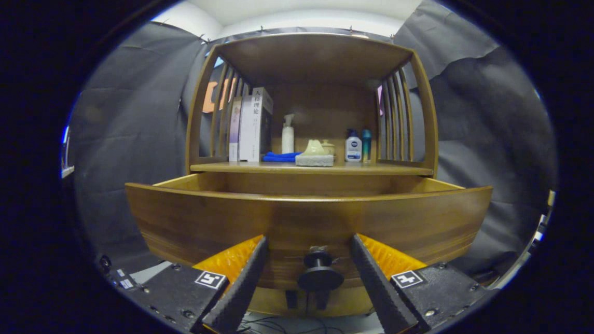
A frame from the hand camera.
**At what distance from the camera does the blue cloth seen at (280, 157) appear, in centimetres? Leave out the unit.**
49.3

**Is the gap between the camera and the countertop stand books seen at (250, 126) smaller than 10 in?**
no

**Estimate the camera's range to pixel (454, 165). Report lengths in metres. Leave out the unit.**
0.579

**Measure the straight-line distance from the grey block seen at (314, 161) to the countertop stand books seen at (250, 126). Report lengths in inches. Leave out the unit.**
10.8

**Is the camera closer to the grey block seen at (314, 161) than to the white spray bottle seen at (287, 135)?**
yes

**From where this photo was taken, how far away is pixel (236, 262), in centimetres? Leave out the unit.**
9.2

